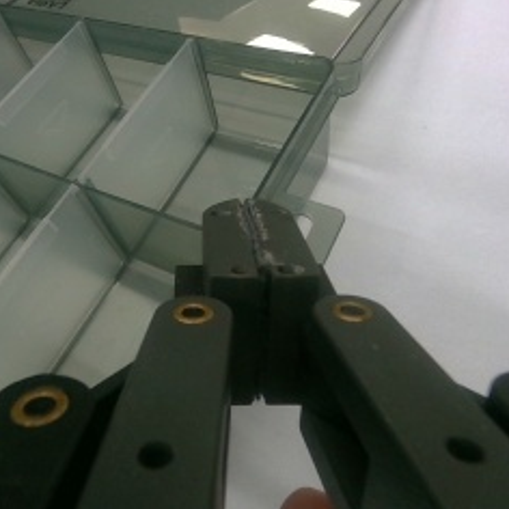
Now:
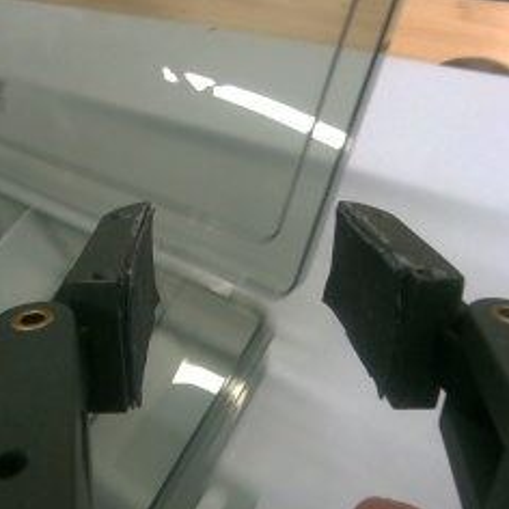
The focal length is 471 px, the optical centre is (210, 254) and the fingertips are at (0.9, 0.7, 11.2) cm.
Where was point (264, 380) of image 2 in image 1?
[326, 172]
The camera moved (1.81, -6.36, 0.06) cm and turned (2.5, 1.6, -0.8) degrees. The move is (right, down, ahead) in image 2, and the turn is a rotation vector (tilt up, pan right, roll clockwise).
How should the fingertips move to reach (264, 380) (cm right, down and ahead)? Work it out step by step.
In image 1: (326, 172)
Lens distortion: small
Corrected for the turn = (326, 172) rotated by (-2.5, -1.6, 0.8) degrees = (312, 195)
Disparity in y = 195 - 380 = -185 px
Pixels from centre = 195 - 254 = -59 px
Depth = (focal length * move down - pixels from centre * move ahead) / disparity = (471 * (-6.36) - (-59) * 0.06) / (-185) = (-2995.56 - (-3.54)) / (-185) = -2992.02 / (-185) = 16.2 cm
Right of the camera = (x - centre x) * depth / focal length = (264 - 210) * 16.2 / 471 = 1.9 cm
Down from the camera = (y - centre y) * depth / focal length = (380 - 254) * 16.2 / 471 = 4.3 cm
Offset = (right, down, depth) - fingertips = (1.9, 4.3, 16.2) - (0.9, 0.7, 11.2) = (1.0, 3.6, 5.0) cm
Between the fingers? no
